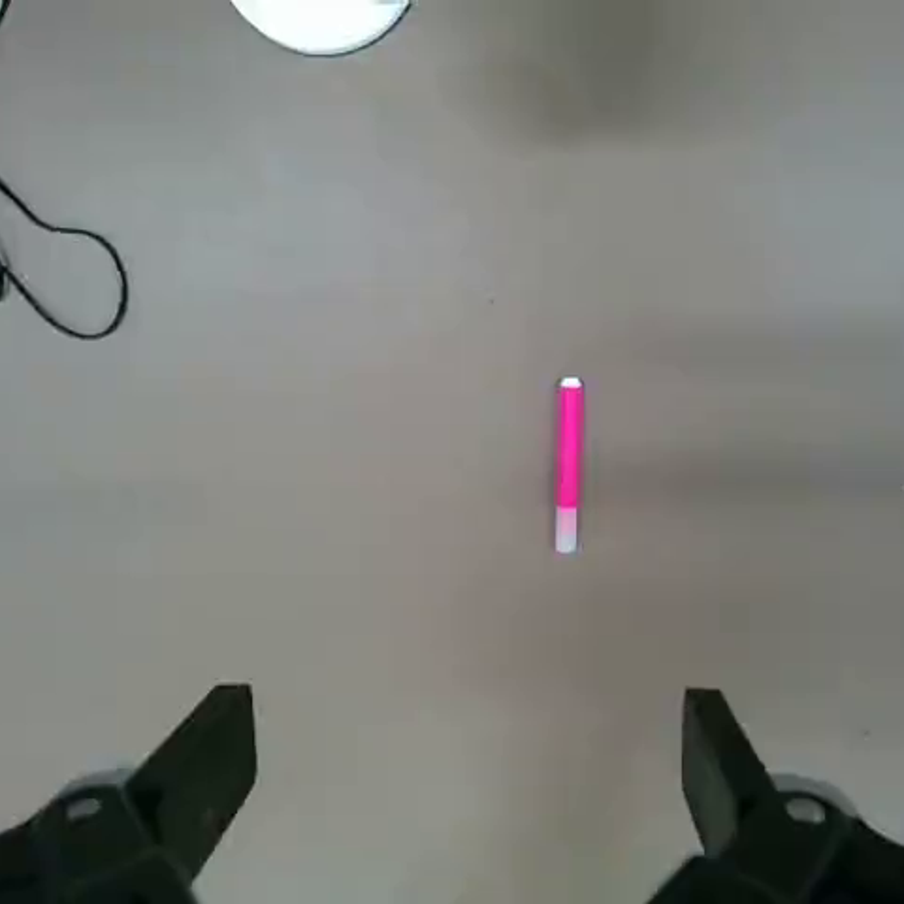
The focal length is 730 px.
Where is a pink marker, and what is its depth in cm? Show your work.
Location: (569, 452)
Endpoints: (566, 552), (571, 377)
Size in pixels = √((571 − 566)² + (552 − 377)²) = 175 px
Real size ≈ 13.4 cm
Distance = focal length × real size / size in pixels = 730 × 13.4 / 175 = 55.9 cm
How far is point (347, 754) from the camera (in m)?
0.61
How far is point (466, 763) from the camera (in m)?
0.61
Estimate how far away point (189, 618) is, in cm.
58.4
